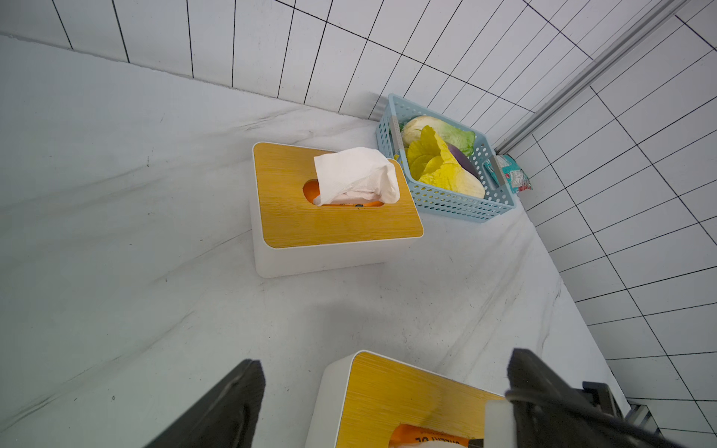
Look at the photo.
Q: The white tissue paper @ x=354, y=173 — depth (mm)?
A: 267 millimetres
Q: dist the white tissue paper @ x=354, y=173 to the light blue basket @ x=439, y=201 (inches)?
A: 10.1 inches
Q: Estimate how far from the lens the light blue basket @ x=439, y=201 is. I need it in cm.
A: 47.8 centimetres
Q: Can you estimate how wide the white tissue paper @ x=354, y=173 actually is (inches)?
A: 2.6 inches
